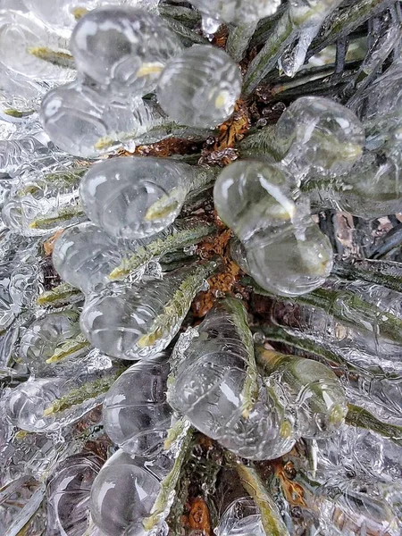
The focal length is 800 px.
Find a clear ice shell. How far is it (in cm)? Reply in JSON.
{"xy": [225, 396], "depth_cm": 10.0}
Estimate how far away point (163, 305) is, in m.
0.106
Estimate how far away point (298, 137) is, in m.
0.093
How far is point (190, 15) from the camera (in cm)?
12.4
